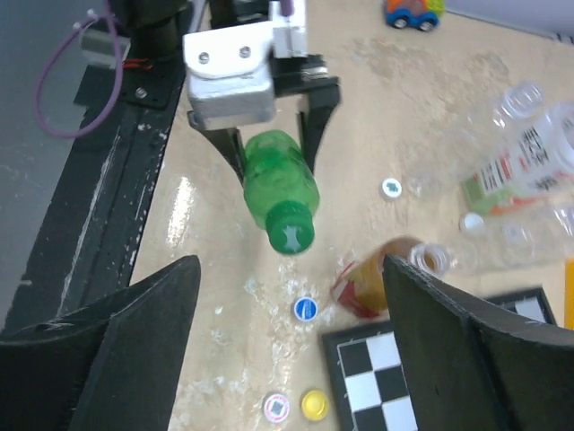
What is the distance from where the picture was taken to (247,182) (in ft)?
0.862

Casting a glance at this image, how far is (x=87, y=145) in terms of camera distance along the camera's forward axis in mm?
448

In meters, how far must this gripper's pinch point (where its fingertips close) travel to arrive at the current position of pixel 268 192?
0.104

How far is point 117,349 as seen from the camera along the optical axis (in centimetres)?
8.1

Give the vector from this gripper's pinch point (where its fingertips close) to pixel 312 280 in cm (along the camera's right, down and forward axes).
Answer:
(2.5, 5.8, 29.9)

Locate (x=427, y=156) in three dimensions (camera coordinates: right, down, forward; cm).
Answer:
(17.9, -8.6, 47.3)

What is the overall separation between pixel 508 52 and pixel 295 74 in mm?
613

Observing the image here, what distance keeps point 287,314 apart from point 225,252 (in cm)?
10.8

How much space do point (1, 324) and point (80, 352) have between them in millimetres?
416

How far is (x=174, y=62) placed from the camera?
19.83 inches

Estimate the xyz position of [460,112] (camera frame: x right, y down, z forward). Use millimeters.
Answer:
(274, -178, 576)

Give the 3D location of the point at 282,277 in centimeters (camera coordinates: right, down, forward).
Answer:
(-1.4, 7.0, 44.4)

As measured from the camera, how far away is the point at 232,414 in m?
0.387

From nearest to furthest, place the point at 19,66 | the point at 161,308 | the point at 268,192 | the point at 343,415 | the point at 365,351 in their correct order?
the point at 161,308
the point at 268,192
the point at 343,415
the point at 365,351
the point at 19,66

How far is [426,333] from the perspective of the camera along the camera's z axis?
10.1 centimetres

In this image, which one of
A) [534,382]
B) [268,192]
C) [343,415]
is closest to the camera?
[534,382]

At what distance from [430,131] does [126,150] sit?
448 mm

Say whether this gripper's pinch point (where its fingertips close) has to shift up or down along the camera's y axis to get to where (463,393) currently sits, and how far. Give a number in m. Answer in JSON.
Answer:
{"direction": "down", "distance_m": 0.021}

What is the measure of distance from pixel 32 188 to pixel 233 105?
1.241 ft

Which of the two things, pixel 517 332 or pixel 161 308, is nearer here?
pixel 517 332

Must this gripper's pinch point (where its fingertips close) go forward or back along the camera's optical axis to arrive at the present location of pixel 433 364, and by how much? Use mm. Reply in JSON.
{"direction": "back", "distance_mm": 54}

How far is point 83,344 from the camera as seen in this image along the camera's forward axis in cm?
6.7

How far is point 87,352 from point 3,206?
1.490 ft

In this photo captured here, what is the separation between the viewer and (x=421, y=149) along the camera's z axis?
540 mm

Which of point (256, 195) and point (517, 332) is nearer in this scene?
point (517, 332)

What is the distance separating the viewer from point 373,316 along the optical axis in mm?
405

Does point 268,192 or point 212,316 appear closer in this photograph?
point 268,192
